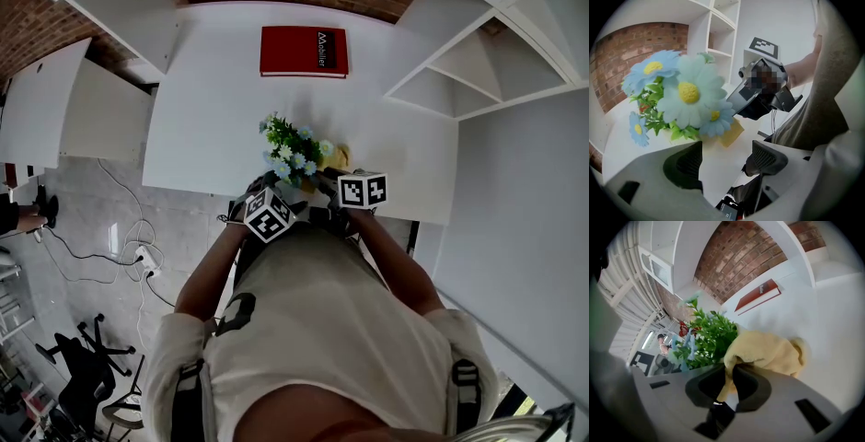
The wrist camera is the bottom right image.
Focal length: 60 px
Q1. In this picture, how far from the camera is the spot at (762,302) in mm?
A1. The spot at (762,302) sits about 270 mm away.

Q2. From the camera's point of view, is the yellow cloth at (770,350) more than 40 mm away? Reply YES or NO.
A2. YES

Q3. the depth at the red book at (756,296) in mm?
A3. The depth is 277 mm.

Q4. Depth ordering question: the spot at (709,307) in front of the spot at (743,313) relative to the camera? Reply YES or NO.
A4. NO

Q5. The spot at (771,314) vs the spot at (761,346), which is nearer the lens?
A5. The spot at (761,346), I think.

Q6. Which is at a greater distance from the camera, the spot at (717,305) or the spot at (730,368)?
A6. It's the spot at (717,305).

